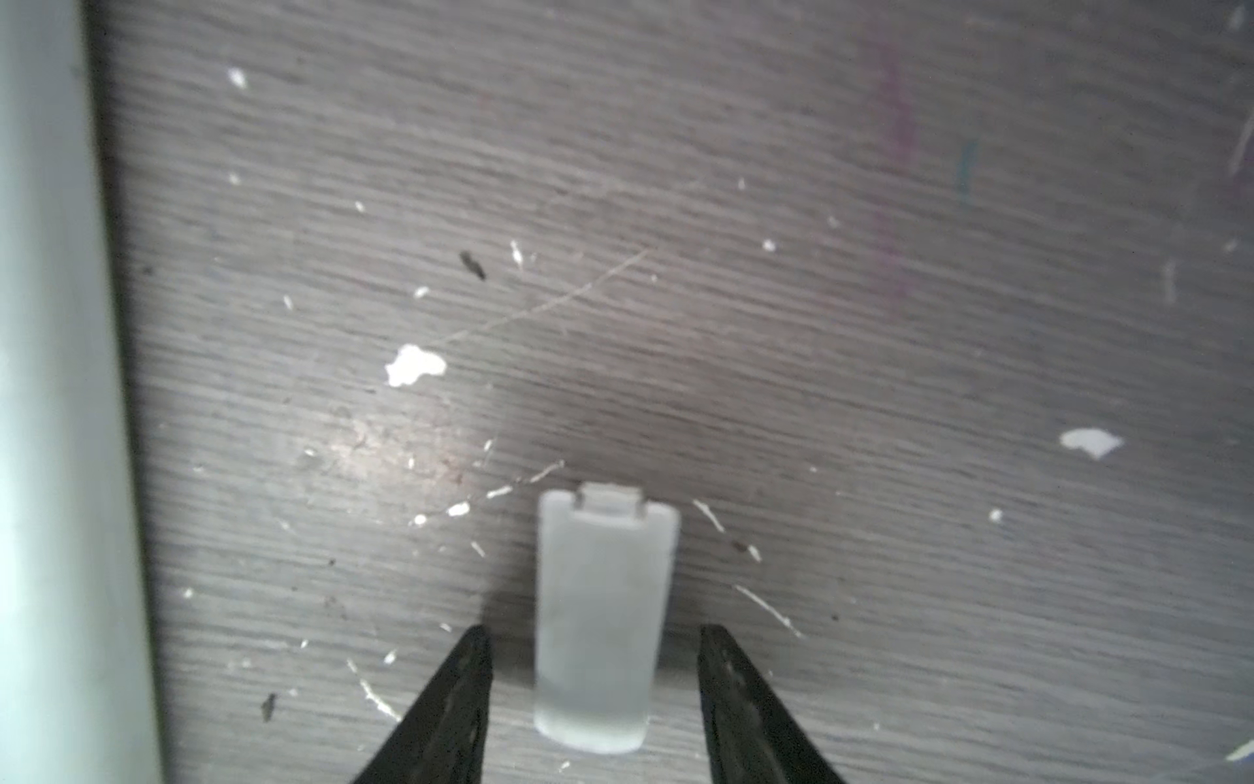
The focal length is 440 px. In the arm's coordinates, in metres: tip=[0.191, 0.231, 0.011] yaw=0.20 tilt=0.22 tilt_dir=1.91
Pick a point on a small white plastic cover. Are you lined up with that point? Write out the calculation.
Small white plastic cover: at (598, 638)
Spot straight below the gripper: (593, 646)
Offset right in the image ≈ 0.001 m
Offset up in the image ≈ 0.002 m
Image right, in the arm's axes = (cos(yaw), sin(yaw)) = (cos(0.20), sin(0.20)) = (0.980, 0.199)
Image up, in the arm's axes = (-sin(yaw), cos(yaw)) = (-0.199, 0.980)
Move = offset right × image right + offset up × image up = 0.001 × (0.980, 0.199) + 0.002 × (-0.199, 0.980) = (0.001, 0.002) m
Target = tip + move = (0.191, 0.231) + (0.001, 0.002) = (0.192, 0.233) m
Distance to move = √(0.001² + 0.002²) = 0.002 m
Lined up (within 0.02 m)? 0.002 < 0.02, so yes
